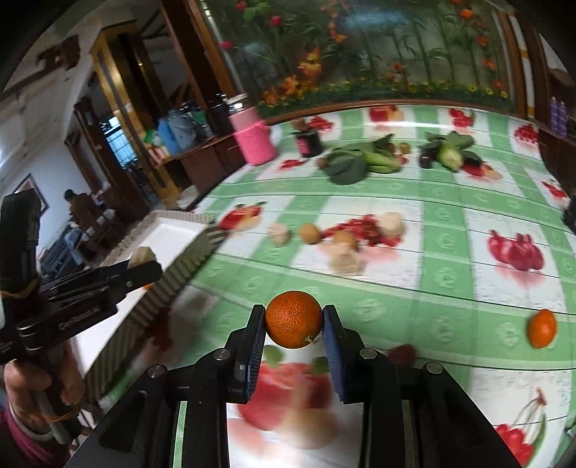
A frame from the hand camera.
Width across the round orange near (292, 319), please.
30 mm
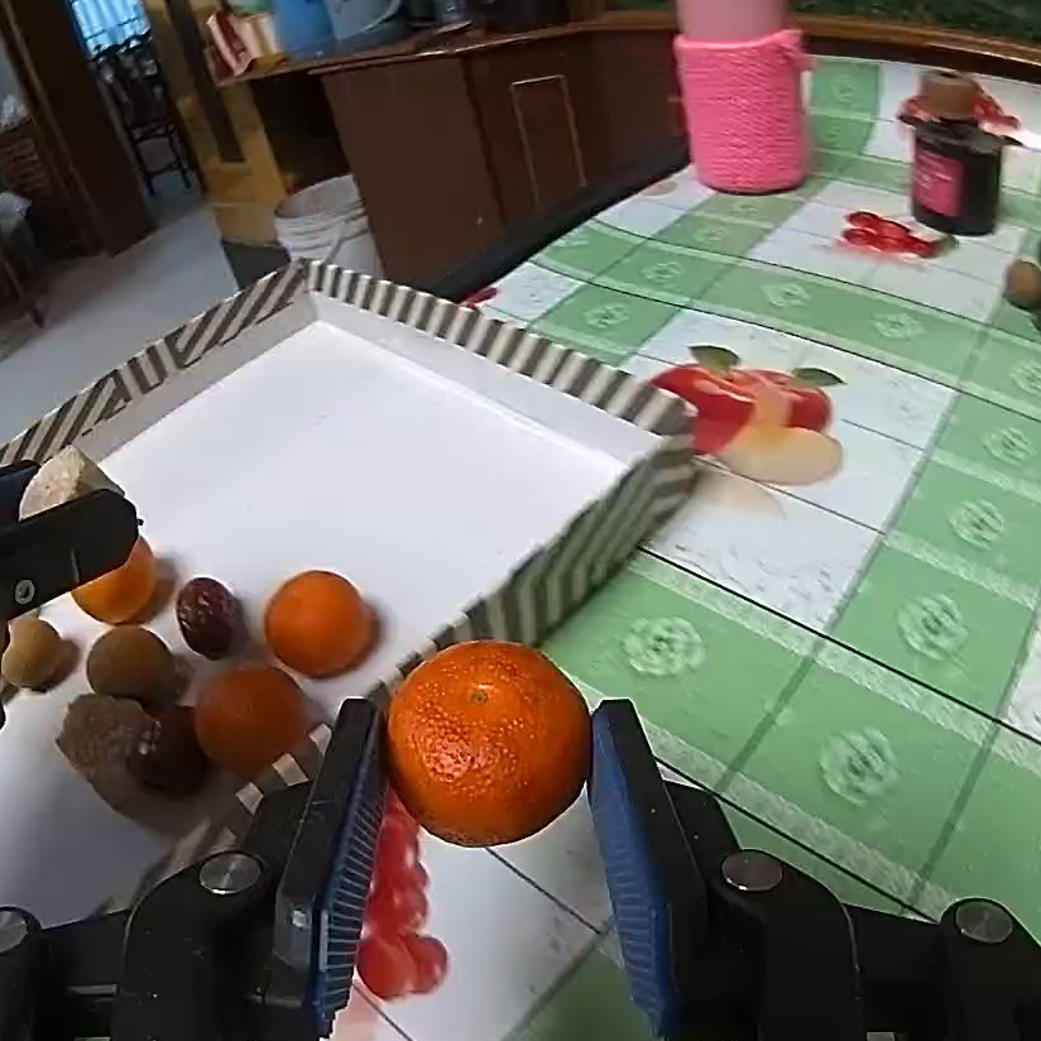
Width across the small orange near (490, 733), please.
30 mm
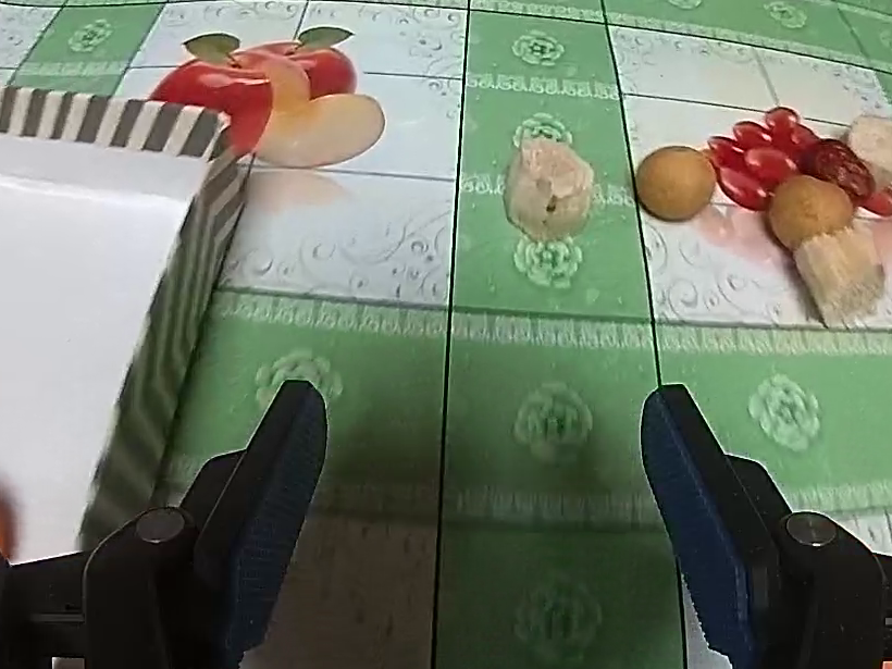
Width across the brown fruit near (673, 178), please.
25 mm
